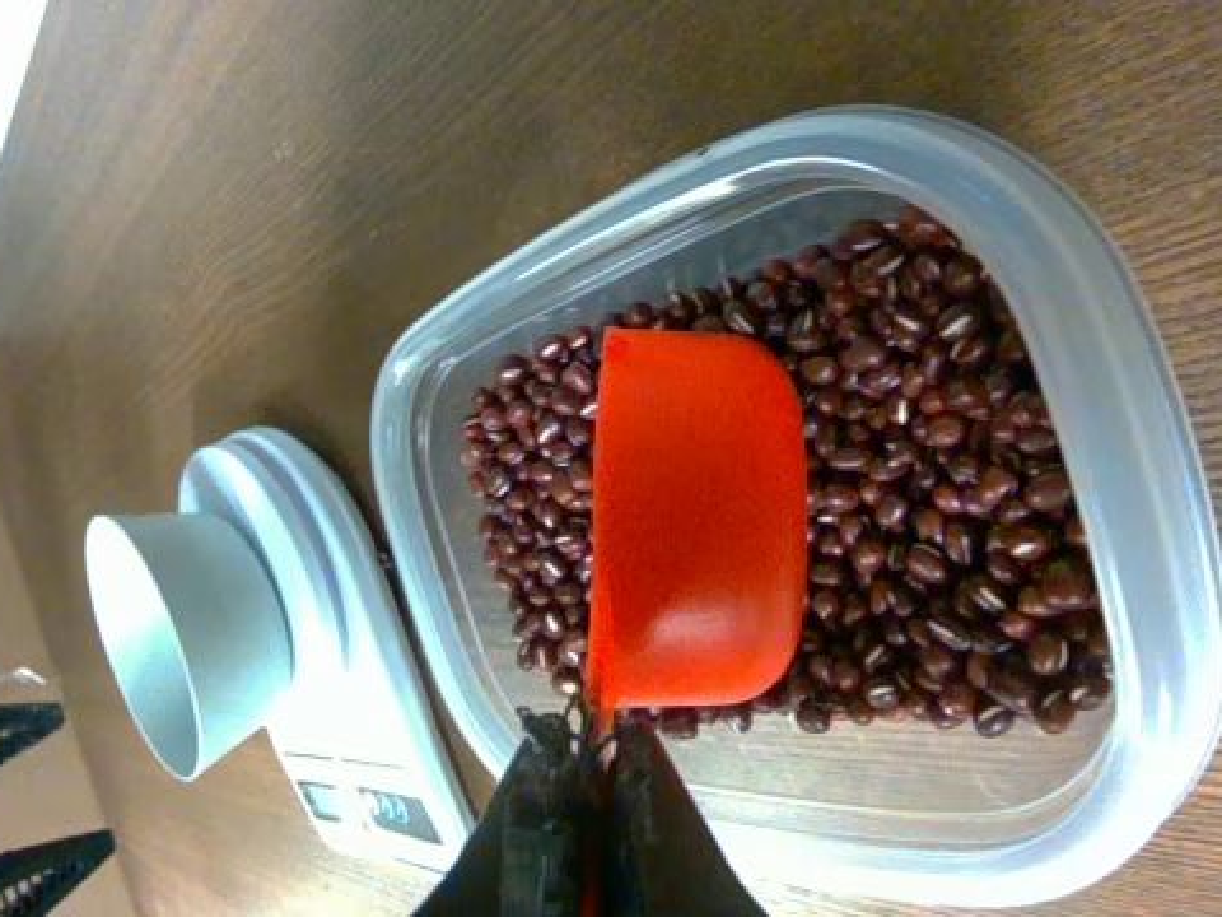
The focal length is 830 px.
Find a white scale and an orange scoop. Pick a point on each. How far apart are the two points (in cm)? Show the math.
White scale: at (350, 717), depth ~ 36.7 cm
Orange scoop: at (701, 447), depth ~ 10.7 cm
Offset across the image ~ 17.2 cm
Depth offset = 36.7 - 10.7 = 26.0 cm
Straight-line distance = sqrt(offset across the image**2 + depth offset**2) = sqrt(17.2**2 + 26.0**2) = 31.2 cm
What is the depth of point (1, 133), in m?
0.624
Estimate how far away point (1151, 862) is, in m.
0.169
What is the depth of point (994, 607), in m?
0.135
